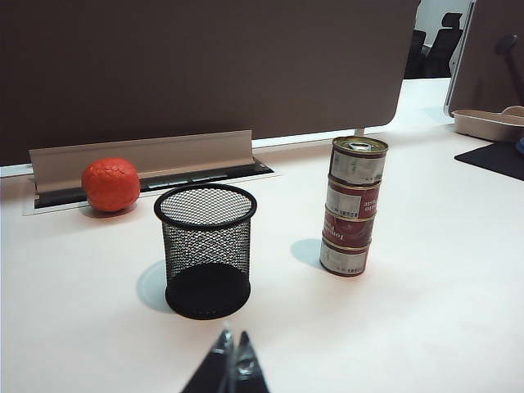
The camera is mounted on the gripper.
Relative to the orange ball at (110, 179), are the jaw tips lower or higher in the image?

Lower.

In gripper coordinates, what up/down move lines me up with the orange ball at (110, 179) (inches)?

5.2in down.

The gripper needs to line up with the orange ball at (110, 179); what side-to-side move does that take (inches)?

7.8in left.

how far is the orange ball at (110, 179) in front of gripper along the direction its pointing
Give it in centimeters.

36.2cm.

